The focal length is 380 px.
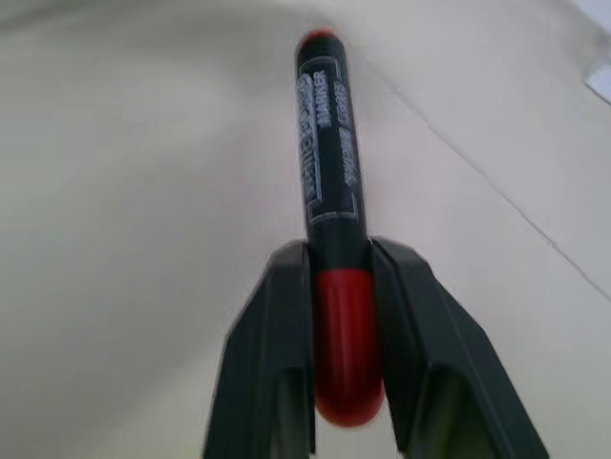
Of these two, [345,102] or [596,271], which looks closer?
[345,102]

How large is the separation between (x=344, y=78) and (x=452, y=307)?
0.249ft

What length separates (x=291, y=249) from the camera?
8.9 centimetres

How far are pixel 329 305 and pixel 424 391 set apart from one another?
2.6 cm

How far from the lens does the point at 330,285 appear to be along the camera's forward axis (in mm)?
82

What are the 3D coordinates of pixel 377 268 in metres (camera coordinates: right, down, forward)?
(0.017, 0.008, 0.081)

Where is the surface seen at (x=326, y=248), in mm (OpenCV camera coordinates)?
(6, 4, 88)

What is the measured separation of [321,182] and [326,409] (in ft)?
0.17

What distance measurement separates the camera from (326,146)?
3.93 inches

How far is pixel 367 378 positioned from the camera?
74 mm

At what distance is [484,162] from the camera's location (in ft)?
0.86

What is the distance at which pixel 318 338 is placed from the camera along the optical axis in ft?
0.25

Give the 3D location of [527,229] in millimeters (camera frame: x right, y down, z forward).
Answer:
(148, 1, 243)

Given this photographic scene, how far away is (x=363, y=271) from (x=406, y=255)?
0.01 metres

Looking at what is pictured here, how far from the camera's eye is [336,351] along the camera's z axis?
0.07 m

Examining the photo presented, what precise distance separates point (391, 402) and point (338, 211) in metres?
0.04

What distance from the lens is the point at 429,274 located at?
0.07 m

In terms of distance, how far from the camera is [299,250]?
88 millimetres
